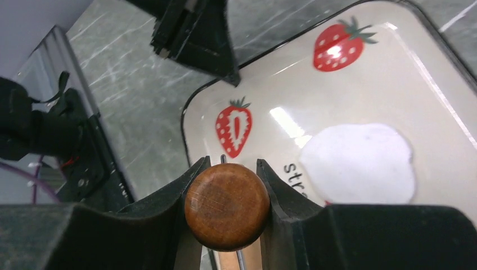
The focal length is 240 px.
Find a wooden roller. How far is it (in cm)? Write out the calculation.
Location: (227, 199)
Edge pixels: (227, 163), (227, 251)
Size in the image = 251 - 163 = 88 px
Actual size ≈ 3.0 cm
Depth = focal length * actual size / size in the image = 240 * 3.0 / 88 = 8.2 cm
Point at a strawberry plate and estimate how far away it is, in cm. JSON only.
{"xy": [350, 107], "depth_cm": 23.2}
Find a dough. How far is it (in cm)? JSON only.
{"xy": [355, 157], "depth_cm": 21.9}
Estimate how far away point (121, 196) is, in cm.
32.5
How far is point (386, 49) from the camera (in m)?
0.229
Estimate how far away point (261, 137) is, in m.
0.262
